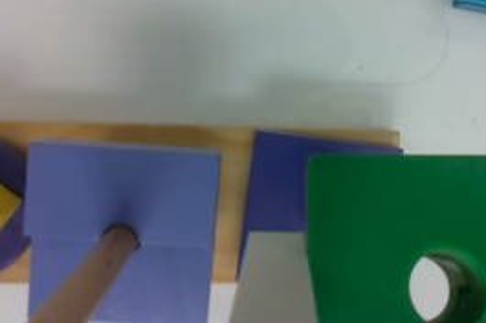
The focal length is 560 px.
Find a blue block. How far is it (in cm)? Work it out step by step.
Position in the image: (87, 188)
Opposite edges: (26, 227), (213, 238)
Size in the image = √((213 - 26)² + (238 - 227)²) = 187 px
Physical size ≈ 7.5 cm
Depth = focal length · physical size / size in the image = 560 · 7.5 / 187 = 22.5 cm
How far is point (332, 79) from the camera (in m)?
0.331
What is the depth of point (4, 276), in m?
0.298
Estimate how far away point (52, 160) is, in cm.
23.1
